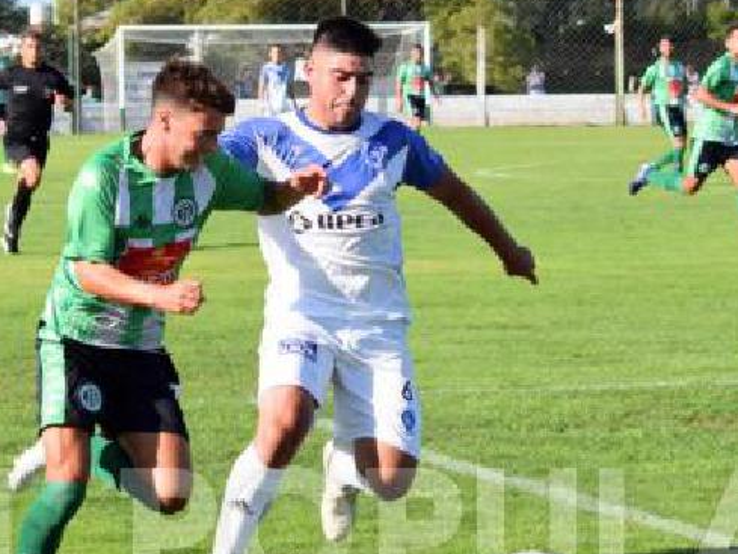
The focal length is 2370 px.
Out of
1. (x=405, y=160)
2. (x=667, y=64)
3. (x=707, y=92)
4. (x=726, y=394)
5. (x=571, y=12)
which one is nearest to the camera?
(x=405, y=160)

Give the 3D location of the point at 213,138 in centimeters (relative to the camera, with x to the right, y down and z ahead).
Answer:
(-51, -46, 779)

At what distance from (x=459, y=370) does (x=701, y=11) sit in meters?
58.2

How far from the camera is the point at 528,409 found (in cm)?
1246

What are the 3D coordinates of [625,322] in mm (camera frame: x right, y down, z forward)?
(1808, 319, 16647)

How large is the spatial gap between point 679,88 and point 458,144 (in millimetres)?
15488

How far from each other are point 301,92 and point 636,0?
17.5 m

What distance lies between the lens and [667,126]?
34009 mm

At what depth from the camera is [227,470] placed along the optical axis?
421 inches

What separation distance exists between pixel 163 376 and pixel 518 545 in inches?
65.5

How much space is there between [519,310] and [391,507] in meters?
8.09

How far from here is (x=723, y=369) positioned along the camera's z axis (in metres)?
13.9

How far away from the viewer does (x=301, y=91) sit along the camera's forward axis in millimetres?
53396

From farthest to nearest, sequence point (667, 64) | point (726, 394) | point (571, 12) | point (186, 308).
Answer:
point (571, 12)
point (667, 64)
point (726, 394)
point (186, 308)

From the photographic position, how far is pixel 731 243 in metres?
23.5

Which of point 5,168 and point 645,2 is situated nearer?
point 5,168

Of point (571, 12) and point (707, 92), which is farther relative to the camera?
point (571, 12)

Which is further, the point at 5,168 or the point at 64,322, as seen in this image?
the point at 5,168

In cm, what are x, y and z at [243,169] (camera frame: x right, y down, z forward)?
(-43, -37, 819)

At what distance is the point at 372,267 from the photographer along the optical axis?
8.77 metres

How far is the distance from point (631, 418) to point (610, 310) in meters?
5.54

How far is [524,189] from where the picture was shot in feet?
109

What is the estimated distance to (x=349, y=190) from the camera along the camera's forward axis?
8.75m
